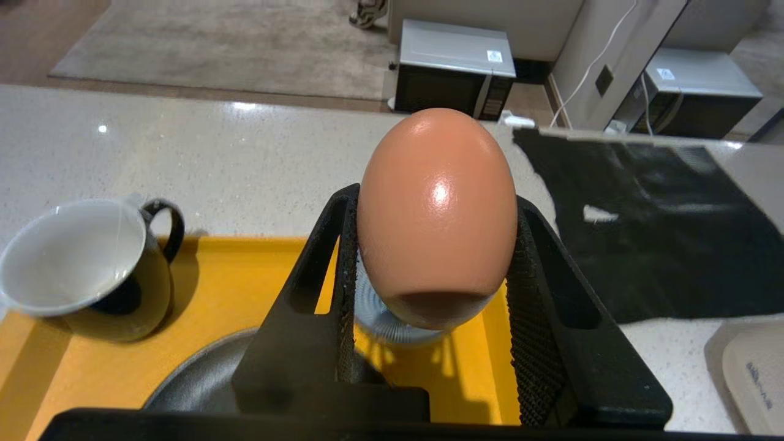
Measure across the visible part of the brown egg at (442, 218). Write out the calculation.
Physical size: about 3.9 cm
Opposite edges: (357, 218), (516, 218)
Size in the image = 516 - 357 = 159 px
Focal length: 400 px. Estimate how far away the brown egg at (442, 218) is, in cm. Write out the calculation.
Depth = focal length * physical size / size in the image = 400 * 3.9 / 159 = 9.8 cm
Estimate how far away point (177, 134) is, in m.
0.463
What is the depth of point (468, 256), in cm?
8.9
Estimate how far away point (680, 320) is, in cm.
38.9
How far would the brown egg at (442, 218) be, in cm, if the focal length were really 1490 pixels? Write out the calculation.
Depth = focal length * physical size / size in the image = 1490 * 3.9 / 159 = 36.5 cm
